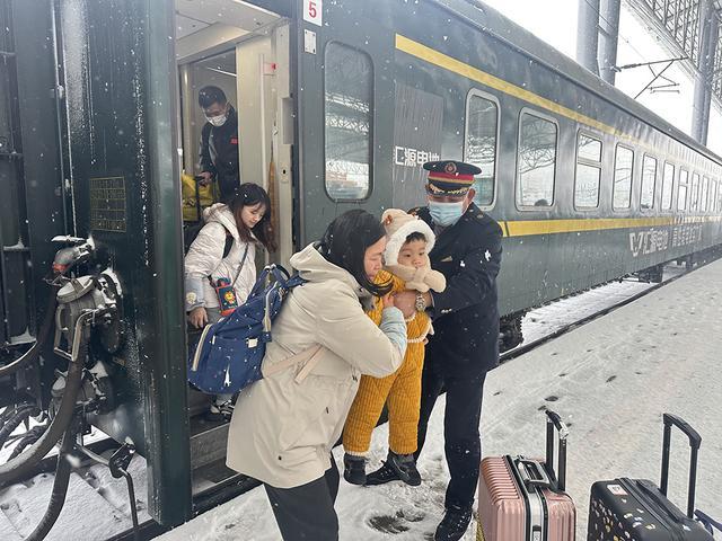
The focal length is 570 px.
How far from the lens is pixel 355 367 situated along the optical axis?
187 centimetres

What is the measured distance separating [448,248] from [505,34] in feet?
8.86

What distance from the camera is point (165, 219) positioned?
7.29ft

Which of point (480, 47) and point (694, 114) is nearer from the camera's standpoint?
point (480, 47)

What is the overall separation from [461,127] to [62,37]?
102 inches

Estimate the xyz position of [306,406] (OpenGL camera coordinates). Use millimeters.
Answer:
(-175, -436, -1828)

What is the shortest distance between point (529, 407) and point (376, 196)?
2.07 meters

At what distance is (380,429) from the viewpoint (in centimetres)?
376

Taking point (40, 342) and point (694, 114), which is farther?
point (694, 114)

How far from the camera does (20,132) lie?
7.94 feet

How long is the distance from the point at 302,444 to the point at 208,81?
319cm

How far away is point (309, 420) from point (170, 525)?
1029 mm

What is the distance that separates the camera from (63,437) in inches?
95.2

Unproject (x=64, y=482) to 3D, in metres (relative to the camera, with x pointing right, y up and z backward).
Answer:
(-1.24, -0.89, -2.38)

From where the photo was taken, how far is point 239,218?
295 centimetres

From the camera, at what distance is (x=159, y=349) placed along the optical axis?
7.43 feet

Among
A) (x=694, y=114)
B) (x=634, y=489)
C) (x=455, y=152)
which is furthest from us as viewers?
(x=694, y=114)

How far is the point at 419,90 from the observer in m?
3.62

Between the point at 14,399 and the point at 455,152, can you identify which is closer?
the point at 14,399

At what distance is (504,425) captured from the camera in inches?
154

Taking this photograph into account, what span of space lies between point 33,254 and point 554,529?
244 centimetres

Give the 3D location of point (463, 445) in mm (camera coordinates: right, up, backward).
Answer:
(458, -787, -2559)

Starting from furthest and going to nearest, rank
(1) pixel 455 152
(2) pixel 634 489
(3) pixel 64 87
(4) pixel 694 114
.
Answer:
(4) pixel 694 114, (1) pixel 455 152, (3) pixel 64 87, (2) pixel 634 489
